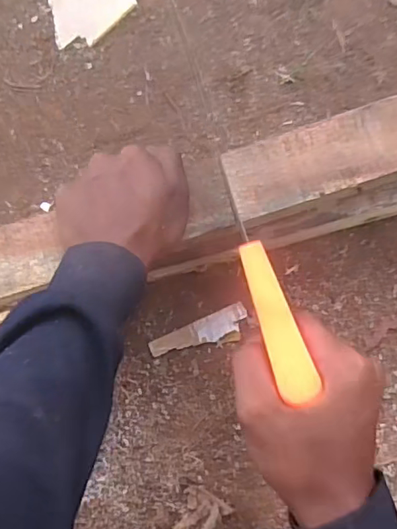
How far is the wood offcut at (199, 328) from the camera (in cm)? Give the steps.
Edge pixels: (152, 356), (247, 314)
Actual size: about 9.9 cm
Apparent size = sqrt((247 - 152)^2 + (356 - 314)^2) = 104 px
Focal length: about 520 px
Distance from the camera = focal length * actual size / apparent size = 520 * 9.9 / 104 = 49.5 cm
